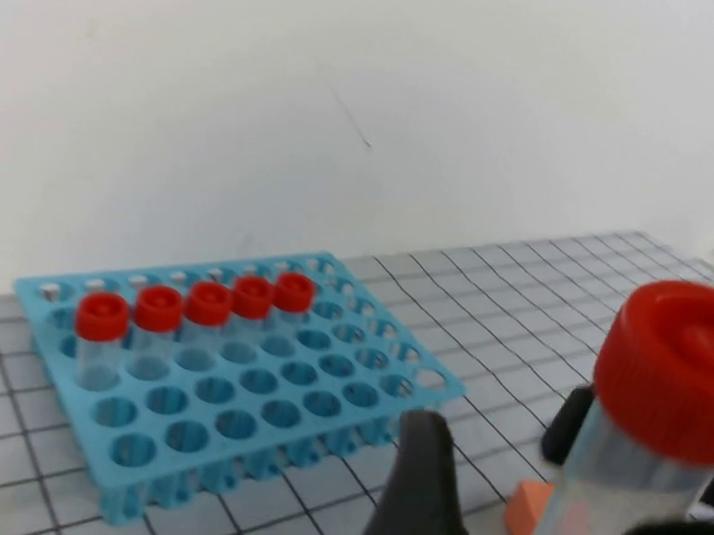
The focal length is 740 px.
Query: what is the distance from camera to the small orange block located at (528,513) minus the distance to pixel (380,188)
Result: -0.257 meters
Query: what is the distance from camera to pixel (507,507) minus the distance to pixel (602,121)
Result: -0.353 meters
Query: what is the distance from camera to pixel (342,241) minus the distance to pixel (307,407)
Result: 0.246 meters
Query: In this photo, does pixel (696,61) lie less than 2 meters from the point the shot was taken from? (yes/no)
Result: yes
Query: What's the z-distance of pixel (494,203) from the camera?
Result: 0.852 meters
